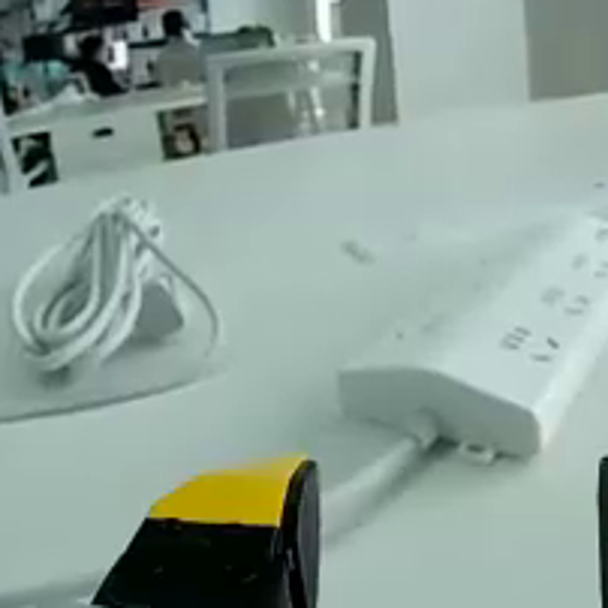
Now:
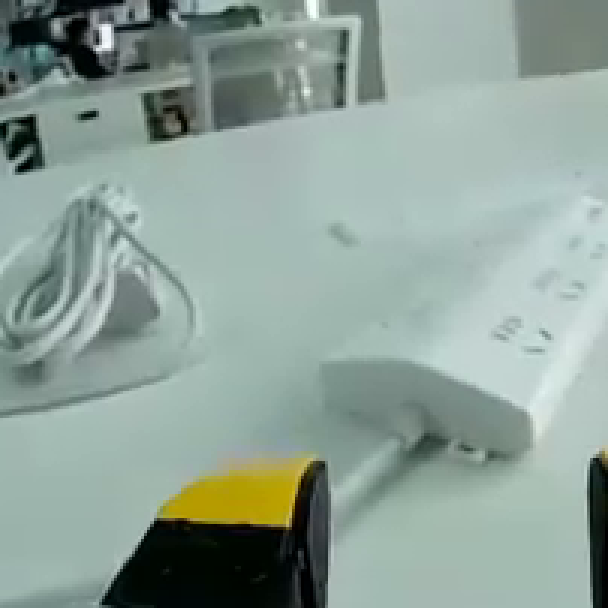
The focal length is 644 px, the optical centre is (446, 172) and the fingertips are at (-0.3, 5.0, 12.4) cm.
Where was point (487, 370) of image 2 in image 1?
[498, 376]
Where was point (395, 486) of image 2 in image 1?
[409, 485]
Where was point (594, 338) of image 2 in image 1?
[598, 351]
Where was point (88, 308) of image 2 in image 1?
[115, 317]
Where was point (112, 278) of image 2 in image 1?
[138, 288]
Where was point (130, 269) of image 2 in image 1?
[155, 280]
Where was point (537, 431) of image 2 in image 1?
[544, 436]
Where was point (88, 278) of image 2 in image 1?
[114, 288]
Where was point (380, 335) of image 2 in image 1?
[395, 345]
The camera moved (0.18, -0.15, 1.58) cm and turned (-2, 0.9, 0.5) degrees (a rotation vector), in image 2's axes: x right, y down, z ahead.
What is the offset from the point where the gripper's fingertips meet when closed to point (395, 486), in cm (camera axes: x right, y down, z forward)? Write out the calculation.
Match in image 1: (409, 485)
Lens distortion: large, but it has little effect on this depth
Without the rotation = (409, 485) rotated by (2, -0.9, -0.5) degrees = (402, 458)
Shift in y = 458 − 486 = -28 px
Pixels from centre = 458 − 172 = 286 px
Depth = (focal length × move down − pixels from centre × move ahead) / shift = (644 × (-0.15) − 286 × 1.58) / (-28) = (-96.6 − 451.88) / (-28) = -548.48 / (-28) = 19.6 cm
Right of the camera ≈ -1.7 cm
Down from the camera ≈ 10.4 cm
From the fingertips = (right, down, depth) − fingertips = (-1.7, 10.4, 19.6) − (-0.3, 5.0, 12.4) = (-1.4, 5.4, 7.2) cm
Between the fingers? no
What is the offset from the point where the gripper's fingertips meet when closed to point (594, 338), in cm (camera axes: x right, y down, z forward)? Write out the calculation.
Match in image 1: (598, 351)
Lens distortion: too large to triangulate
Depth by eye ≈ 28.4 cm
Right of the camera ≈ 6.8 cm
Down from the camera ≈ 7.6 cm
From the fingertips = (right, down, depth) − fingertips = (6.8, 7.6, 28.4) − (-0.3, 5.0, 12.4) = (7.1, 2.6, 16.0) cm
Between the fingers? no
